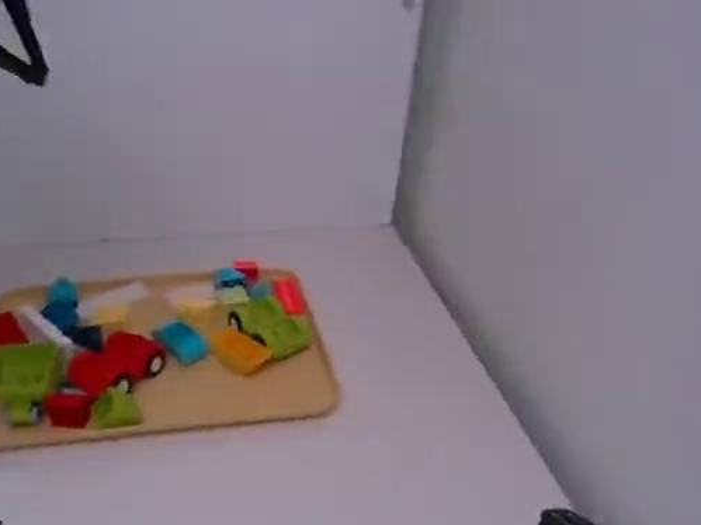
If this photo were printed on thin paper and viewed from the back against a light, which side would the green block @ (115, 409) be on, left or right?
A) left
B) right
B) right
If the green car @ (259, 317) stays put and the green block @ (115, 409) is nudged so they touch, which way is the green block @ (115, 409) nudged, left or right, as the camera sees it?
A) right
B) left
A) right
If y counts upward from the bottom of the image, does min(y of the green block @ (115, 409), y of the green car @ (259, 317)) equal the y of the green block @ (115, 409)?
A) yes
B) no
A) yes
